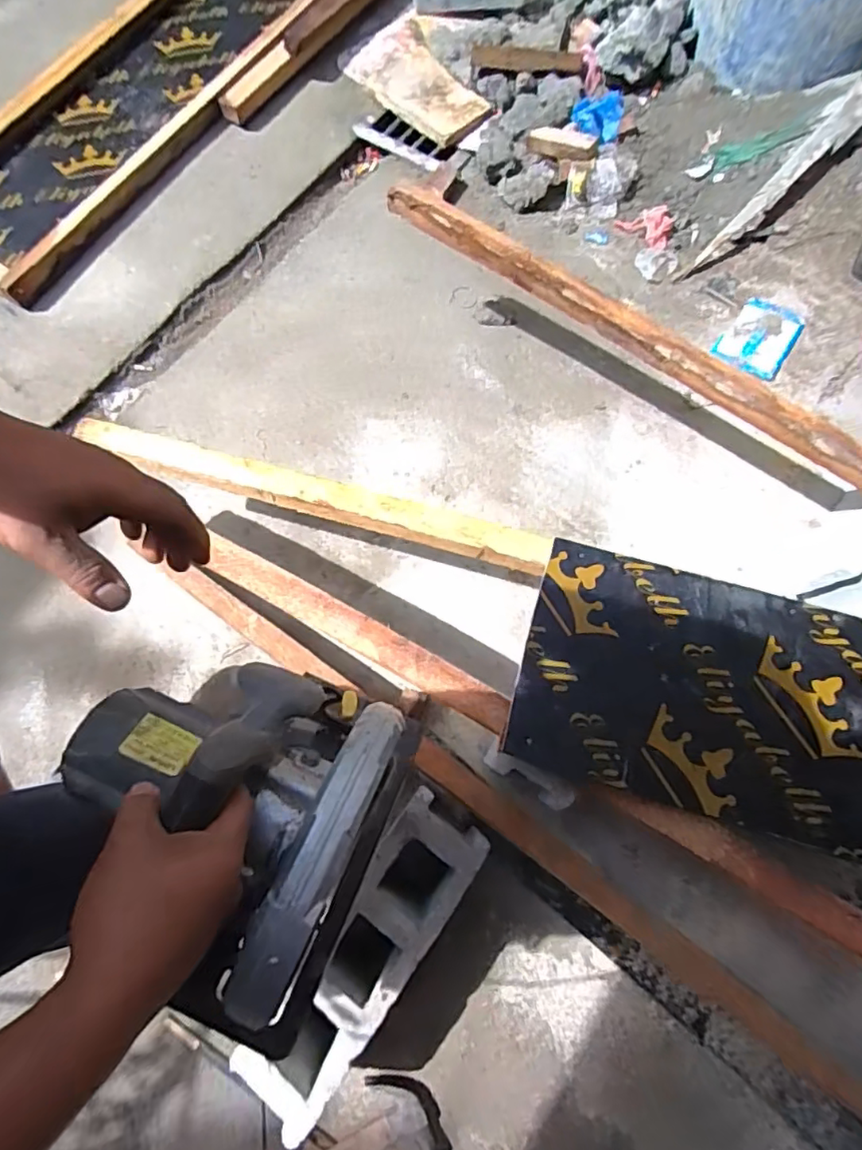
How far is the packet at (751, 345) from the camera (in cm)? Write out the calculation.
Endpoints: (778, 304), (739, 370)
Physical span ≈ 15.6 cm
Span in pixels = √((778 − 739)² + (370 − 304)²) = 77 px
Focal length ≈ 580 px
Depth = focal length × physical span / span in pixels = 580 × 15.6 / 77 = 117.5 cm
